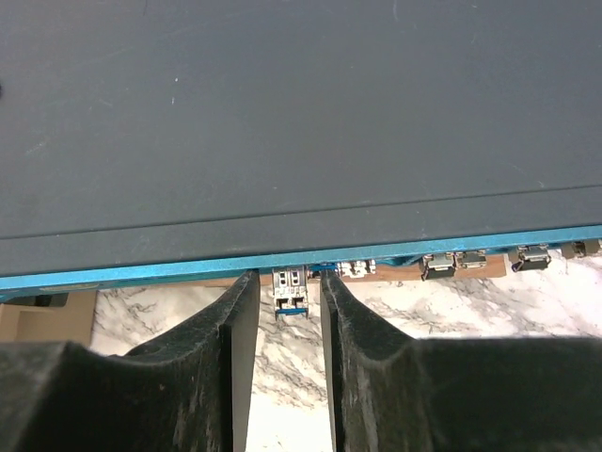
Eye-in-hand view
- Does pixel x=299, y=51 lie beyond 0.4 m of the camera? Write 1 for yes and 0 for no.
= 0
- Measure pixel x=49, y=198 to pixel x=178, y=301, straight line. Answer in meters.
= 0.327
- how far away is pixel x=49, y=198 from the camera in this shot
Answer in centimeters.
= 15.0
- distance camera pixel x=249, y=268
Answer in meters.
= 0.142
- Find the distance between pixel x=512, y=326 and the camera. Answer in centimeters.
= 42.1
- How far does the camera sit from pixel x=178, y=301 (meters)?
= 0.456
